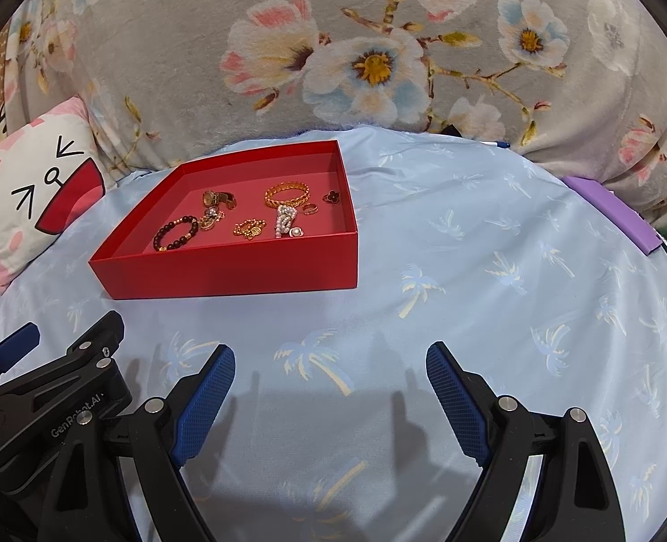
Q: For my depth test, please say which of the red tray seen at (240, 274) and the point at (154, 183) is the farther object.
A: the point at (154, 183)
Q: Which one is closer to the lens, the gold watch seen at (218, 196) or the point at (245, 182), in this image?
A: the gold watch seen at (218, 196)
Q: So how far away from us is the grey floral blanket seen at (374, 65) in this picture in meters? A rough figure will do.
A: roughly 0.36 m
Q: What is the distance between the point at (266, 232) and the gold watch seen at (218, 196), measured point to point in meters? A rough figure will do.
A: roughly 0.11 m
